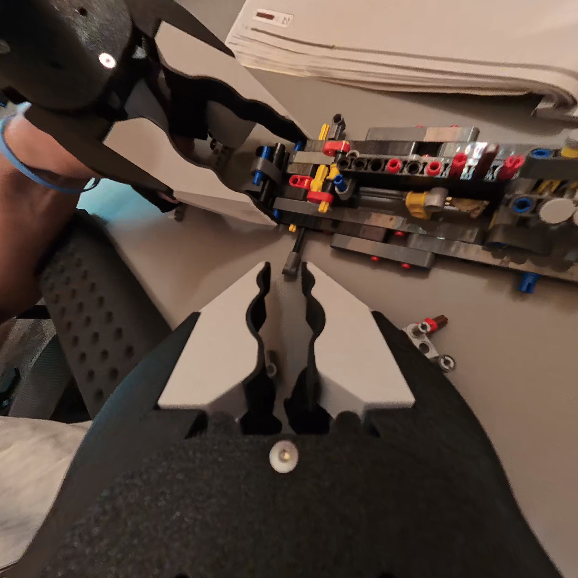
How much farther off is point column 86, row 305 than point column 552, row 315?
121 millimetres.

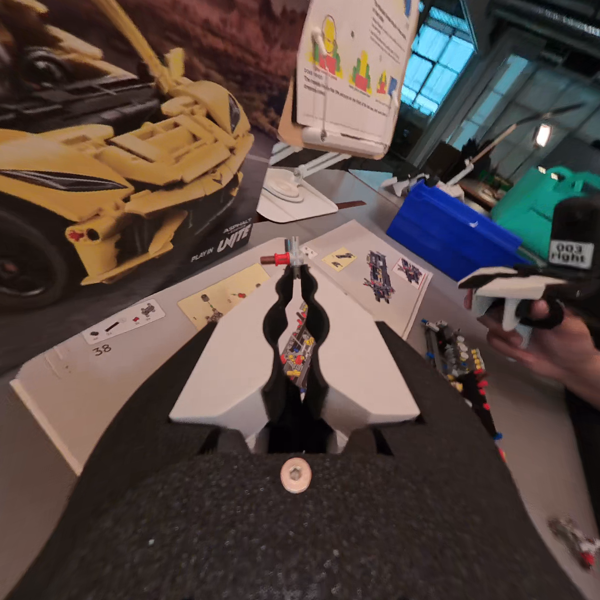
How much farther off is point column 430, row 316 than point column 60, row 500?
265 millimetres.

